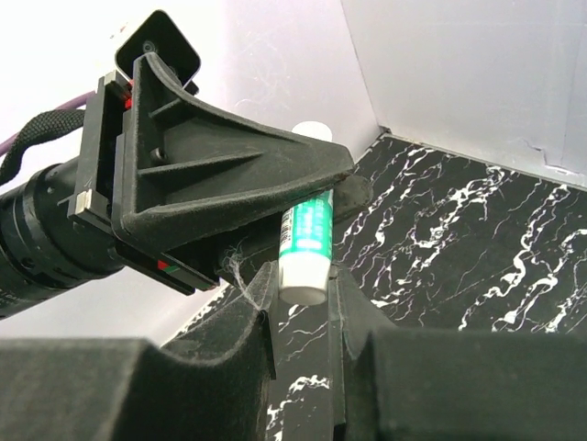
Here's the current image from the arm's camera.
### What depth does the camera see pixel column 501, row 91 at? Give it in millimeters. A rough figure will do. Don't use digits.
Six hundred thirteen millimetres.

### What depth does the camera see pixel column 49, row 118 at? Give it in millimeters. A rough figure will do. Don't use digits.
Two hundred three millimetres.

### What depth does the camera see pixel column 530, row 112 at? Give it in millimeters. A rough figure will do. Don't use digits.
Five hundred ninety-seven millimetres.

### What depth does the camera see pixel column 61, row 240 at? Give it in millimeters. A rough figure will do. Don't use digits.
One hundred eighty-three millimetres.

